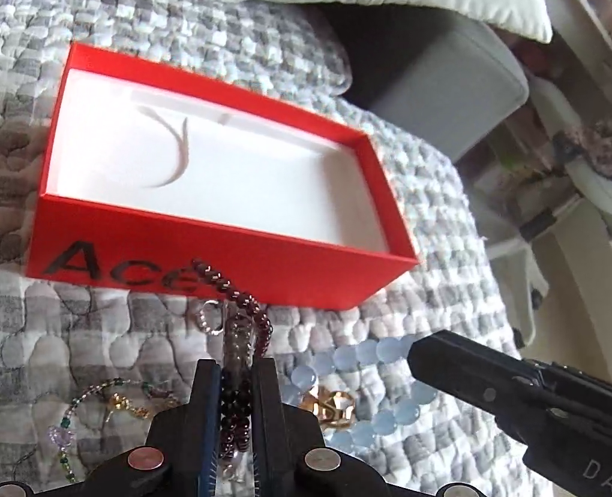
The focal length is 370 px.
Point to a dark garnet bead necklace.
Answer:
(240, 322)

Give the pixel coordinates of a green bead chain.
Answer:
[96,403]

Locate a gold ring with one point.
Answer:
[333,409]

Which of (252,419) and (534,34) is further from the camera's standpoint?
(534,34)

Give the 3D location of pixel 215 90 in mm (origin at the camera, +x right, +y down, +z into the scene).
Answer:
(-44, -80, 211)

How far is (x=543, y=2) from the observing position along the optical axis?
16.24 inches

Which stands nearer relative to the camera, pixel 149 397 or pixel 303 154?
pixel 149 397

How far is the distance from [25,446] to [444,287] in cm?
30.0

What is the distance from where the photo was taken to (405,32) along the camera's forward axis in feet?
1.416

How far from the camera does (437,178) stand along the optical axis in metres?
0.430

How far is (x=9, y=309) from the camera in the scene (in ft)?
0.480

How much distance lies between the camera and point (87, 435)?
5.57 inches

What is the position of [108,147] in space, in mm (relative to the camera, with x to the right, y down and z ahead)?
(-83, -44, 173)

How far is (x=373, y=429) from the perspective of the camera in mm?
222

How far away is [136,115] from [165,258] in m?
0.075

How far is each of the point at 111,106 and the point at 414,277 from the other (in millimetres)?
233

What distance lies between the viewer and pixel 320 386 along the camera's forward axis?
0.707ft

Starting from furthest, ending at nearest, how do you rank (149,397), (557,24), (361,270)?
(557,24) > (361,270) > (149,397)

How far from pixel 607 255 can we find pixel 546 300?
0.379 meters

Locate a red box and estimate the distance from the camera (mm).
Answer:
(180,262), 173 mm

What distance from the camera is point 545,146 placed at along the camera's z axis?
1280mm
